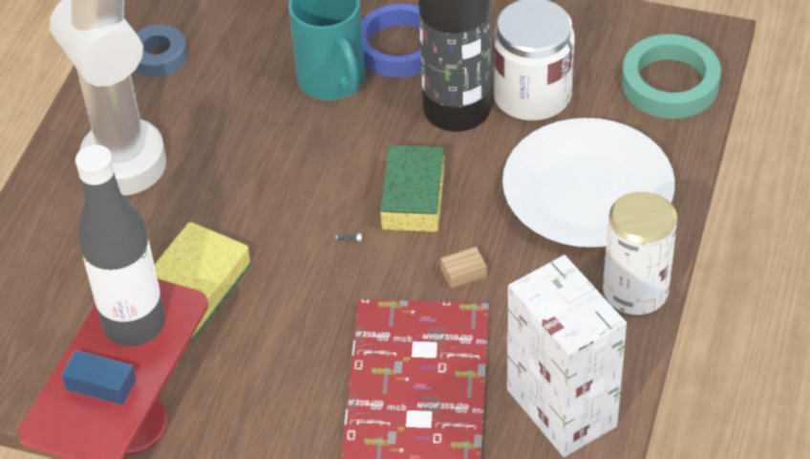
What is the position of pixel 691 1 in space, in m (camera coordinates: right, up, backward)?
(0.496, 0.395, -3.200)

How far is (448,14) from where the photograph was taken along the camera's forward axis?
1.896 metres

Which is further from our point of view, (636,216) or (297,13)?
(297,13)

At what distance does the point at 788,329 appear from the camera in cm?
274.2

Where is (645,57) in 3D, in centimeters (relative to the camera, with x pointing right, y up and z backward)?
(27.0, 19.3, -207.3)

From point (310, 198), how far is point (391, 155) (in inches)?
3.86

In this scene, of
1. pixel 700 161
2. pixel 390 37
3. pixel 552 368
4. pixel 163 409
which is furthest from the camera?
pixel 390 37

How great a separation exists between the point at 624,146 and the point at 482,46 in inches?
7.54

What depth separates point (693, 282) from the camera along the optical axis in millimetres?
2805

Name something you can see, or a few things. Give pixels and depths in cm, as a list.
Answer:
- block (463,267): 188.5 cm

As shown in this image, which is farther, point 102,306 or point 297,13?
point 297,13

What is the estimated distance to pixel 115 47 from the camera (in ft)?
6.025

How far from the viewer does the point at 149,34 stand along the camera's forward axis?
6.955ft

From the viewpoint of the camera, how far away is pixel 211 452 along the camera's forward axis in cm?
177.4

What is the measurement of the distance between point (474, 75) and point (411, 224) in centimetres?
17.7

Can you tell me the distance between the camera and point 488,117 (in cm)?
204.3

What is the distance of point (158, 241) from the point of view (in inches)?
76.62

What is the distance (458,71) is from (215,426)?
46.3cm
